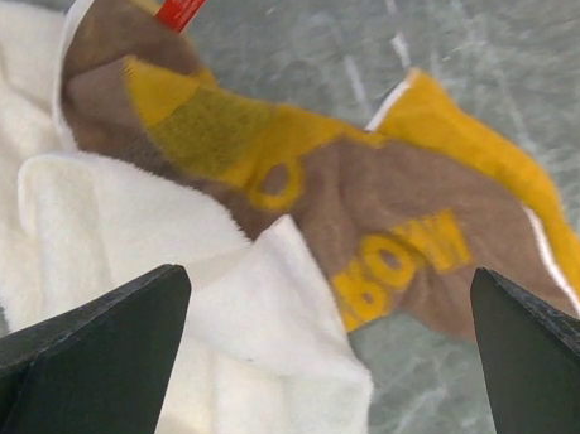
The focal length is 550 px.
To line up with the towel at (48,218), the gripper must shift left.
